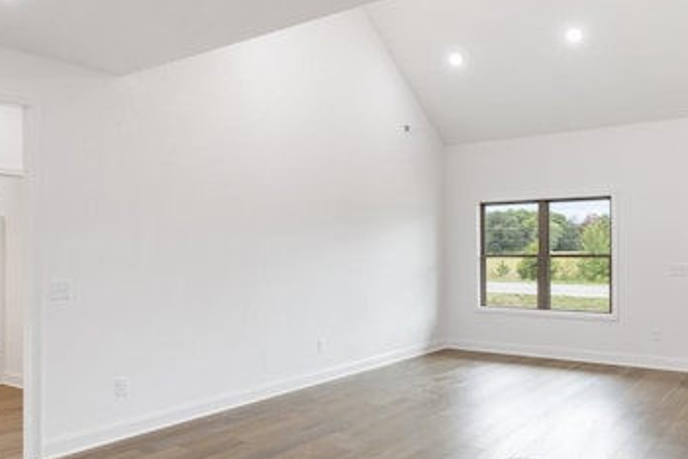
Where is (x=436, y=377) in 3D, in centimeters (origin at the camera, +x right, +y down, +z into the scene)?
(99, 158, 649)

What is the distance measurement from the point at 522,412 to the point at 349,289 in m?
2.36

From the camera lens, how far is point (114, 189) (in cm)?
449

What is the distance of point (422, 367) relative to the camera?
7030 millimetres

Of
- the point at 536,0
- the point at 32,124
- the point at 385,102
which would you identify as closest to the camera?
the point at 32,124

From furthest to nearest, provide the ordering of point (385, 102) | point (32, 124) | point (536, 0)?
point (385, 102) > point (536, 0) > point (32, 124)

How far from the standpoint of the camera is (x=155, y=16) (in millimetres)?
3430

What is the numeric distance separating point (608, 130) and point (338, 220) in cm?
347

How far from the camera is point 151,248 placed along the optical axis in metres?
4.73

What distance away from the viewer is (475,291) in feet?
27.1

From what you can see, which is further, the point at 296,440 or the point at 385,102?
the point at 385,102

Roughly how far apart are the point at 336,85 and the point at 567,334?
412 centimetres

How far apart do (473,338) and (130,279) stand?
200 inches

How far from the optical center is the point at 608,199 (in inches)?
288

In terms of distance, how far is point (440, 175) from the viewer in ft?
28.0

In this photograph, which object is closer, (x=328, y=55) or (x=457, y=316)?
(x=328, y=55)

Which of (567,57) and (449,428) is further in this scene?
(567,57)

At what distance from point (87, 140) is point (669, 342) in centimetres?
626

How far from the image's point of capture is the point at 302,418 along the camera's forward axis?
496 centimetres

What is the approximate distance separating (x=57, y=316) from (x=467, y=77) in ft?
17.2

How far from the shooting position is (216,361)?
519cm

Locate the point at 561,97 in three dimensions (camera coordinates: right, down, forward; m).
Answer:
(2.53, -1.53, 7.07)

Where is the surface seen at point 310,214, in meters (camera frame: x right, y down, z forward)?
(-0.33, -0.14, 6.22)
